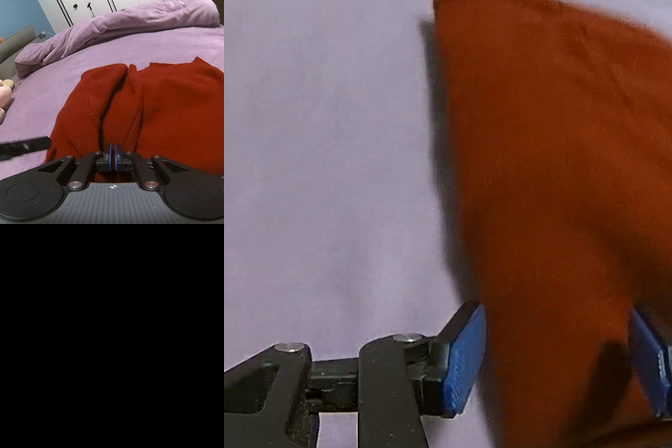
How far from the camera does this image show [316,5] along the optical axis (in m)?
0.305

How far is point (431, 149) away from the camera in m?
0.257

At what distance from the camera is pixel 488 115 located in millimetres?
232

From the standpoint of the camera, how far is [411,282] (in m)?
0.209

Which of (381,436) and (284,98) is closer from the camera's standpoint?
(381,436)

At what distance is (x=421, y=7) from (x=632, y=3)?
7.97 inches

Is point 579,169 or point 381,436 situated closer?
point 381,436

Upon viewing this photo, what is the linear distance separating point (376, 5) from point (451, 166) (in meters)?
0.136

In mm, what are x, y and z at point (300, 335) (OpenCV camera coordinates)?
(-54, 40, 185)

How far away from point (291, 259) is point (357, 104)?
9.5 cm

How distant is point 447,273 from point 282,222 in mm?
70

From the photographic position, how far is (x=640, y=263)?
17.2 cm

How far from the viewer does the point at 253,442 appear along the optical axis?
0.070m

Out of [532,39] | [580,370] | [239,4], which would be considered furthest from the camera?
[239,4]

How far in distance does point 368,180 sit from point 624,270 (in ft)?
0.388

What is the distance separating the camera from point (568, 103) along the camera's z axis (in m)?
0.223

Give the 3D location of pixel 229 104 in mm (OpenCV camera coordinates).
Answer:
(-108, -55, 242)

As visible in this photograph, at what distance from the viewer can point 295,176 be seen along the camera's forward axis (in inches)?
8.97

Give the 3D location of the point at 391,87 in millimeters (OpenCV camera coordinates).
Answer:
(-31, -71, 276)

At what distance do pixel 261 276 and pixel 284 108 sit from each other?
0.092m

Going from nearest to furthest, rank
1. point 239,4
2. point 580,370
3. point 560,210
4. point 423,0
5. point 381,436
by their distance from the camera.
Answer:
1. point 381,436
2. point 580,370
3. point 560,210
4. point 239,4
5. point 423,0

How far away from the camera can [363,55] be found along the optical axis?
0.287 m

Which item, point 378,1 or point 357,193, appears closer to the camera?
point 357,193
